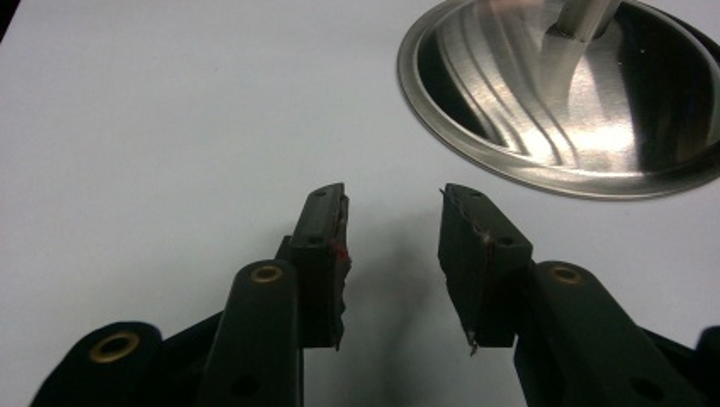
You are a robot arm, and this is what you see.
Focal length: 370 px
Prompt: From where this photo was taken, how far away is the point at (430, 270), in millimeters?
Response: 117 millimetres from the camera.

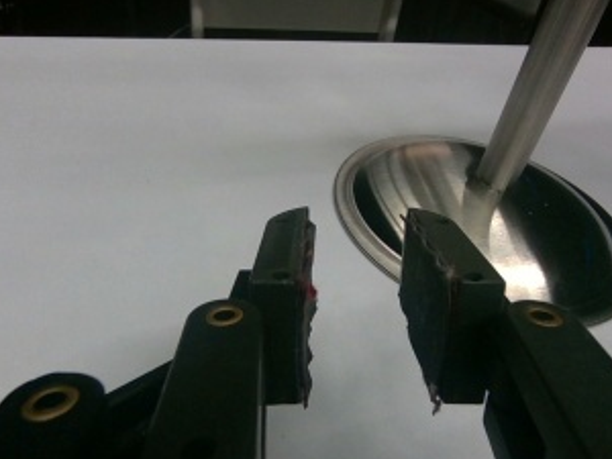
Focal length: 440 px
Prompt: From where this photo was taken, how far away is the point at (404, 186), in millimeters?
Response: 227 millimetres from the camera.

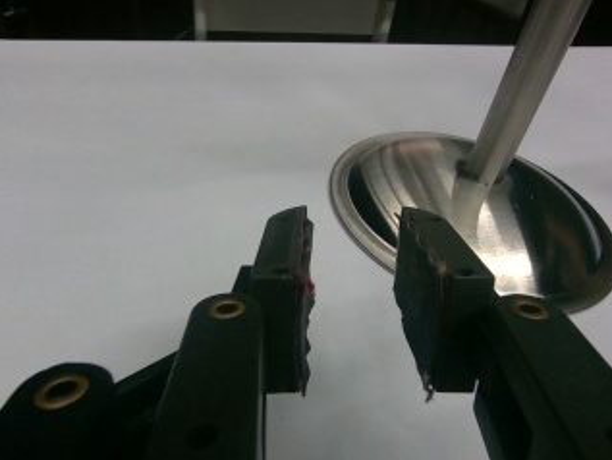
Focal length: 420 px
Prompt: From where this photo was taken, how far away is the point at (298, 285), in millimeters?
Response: 76 millimetres from the camera.

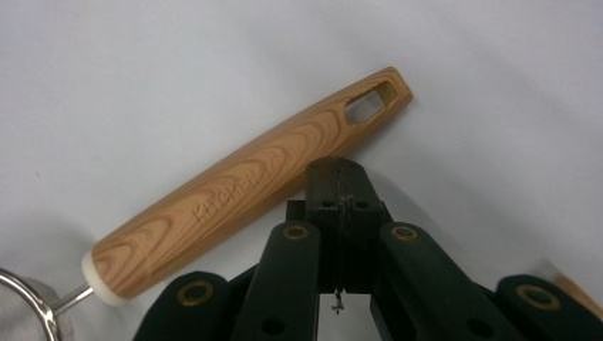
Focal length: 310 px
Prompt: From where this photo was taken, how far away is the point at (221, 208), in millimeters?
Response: 107 millimetres from the camera.

